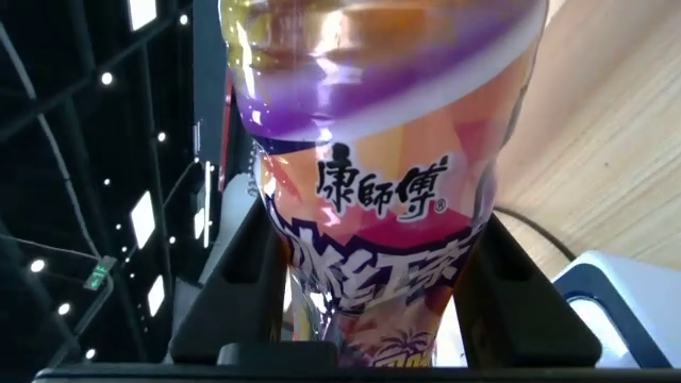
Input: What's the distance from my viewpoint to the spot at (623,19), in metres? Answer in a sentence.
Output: Looking through the camera, the spot at (623,19) is about 0.268 m away.
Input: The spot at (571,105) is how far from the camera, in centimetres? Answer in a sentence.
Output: The camera is separated from the spot at (571,105) by 30.1 cm.
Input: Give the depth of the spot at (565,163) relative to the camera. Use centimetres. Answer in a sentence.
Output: The depth of the spot at (565,163) is 29.4 cm.
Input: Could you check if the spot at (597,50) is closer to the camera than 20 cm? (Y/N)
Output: N.
